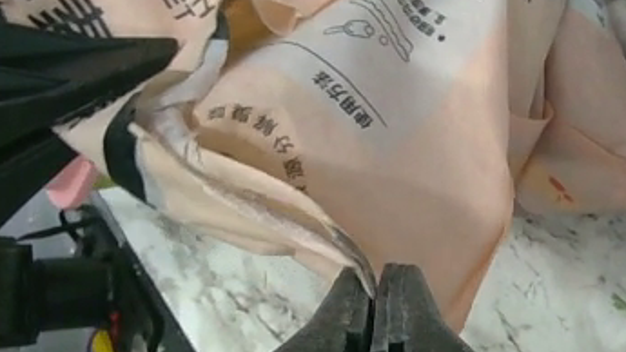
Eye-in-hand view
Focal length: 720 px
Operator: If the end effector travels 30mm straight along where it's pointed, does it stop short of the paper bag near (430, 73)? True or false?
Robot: true
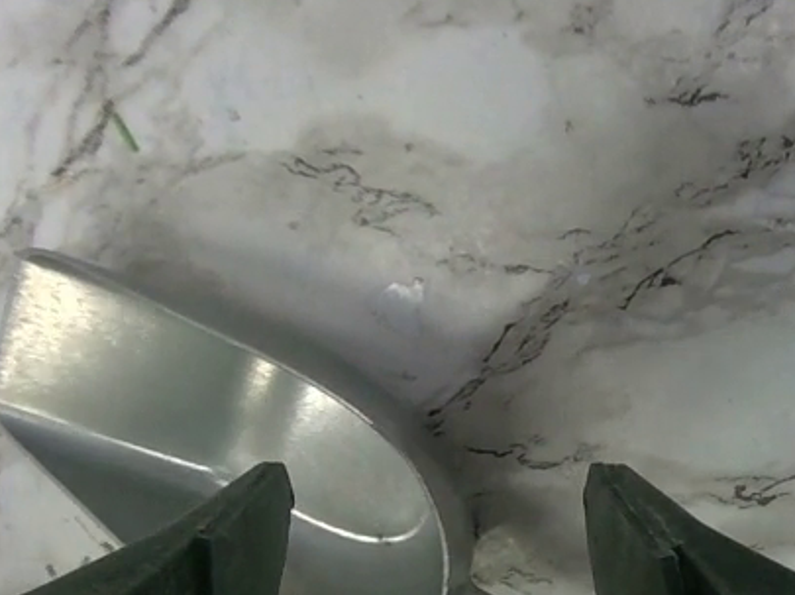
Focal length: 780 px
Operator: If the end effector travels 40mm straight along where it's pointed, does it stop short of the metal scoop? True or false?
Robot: true
